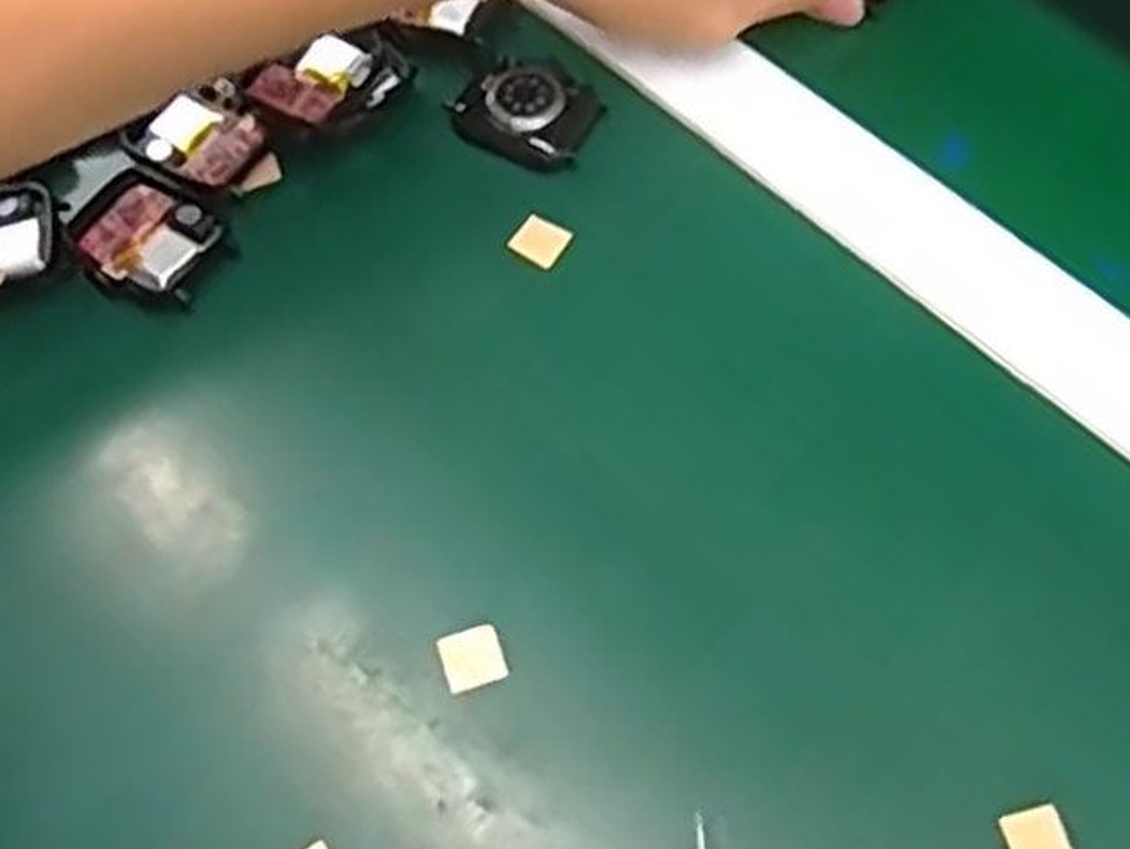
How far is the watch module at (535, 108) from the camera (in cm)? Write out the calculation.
Opposite edges: (471, 80), (583, 148)
Actual size ≈ 4.3 cm
Apparent size = √((583 - 471)² + (148 - 80)²) = 131 px
Focal length ≈ 1250 px
Distance = focal length · actual size / apparent size = 1250 · 4.3 / 131 = 41.0 cm
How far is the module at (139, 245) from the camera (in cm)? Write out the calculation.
Opposite edges: (77, 212), (190, 297)
Actual size ≈ 4.3 cm
Apparent size = √((190 - 77)² + (297 - 212)²) = 141 px
Distance = focal length · actual size / apparent size = 1250 · 4.3 / 141 = 38.1 cm
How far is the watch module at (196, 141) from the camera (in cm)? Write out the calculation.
Opposite edges: (141, 166), (231, 88)
Actual size ≈ 3.8 cm
Apparent size = √((231 - 141)² + (166 - 88)²) = 119 px
Distance = focal length · actual size / apparent size = 1250 · 3.8 / 119 = 39.9 cm
